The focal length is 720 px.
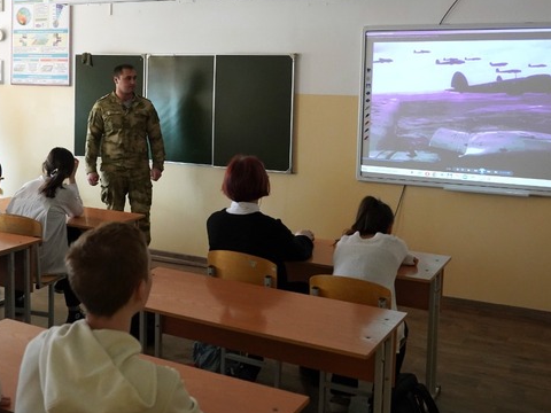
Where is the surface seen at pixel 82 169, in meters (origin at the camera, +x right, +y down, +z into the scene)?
(-1.86, -0.36, 6.76)

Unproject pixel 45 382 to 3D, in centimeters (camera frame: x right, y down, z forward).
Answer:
(-45, 34, 138)

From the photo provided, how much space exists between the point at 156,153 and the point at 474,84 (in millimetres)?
2538

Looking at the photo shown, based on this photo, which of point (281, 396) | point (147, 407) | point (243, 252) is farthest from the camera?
point (243, 252)

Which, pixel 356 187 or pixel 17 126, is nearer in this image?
pixel 356 187

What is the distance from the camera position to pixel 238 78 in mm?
5766

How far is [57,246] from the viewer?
404 centimetres

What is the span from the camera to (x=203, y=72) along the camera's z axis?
19.4 feet

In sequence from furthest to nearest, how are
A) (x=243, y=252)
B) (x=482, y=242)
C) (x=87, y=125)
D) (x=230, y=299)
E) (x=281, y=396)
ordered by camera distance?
(x=87, y=125), (x=482, y=242), (x=243, y=252), (x=230, y=299), (x=281, y=396)

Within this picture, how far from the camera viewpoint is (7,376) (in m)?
1.98

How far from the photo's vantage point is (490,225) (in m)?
5.14

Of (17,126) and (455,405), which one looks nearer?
(455,405)

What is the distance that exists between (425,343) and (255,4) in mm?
2932

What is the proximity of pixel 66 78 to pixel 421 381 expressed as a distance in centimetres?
441

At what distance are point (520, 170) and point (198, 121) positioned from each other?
2.58 meters

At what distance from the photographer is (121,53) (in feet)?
20.6

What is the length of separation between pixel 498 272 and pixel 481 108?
1158mm

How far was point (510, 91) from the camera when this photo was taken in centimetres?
496

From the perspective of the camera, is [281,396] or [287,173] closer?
[281,396]

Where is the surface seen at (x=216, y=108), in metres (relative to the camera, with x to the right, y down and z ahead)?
(-0.49, -0.82, 5.90)

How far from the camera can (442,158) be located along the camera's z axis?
5.22 m

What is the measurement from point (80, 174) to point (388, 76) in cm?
315

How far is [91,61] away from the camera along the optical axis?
639 centimetres
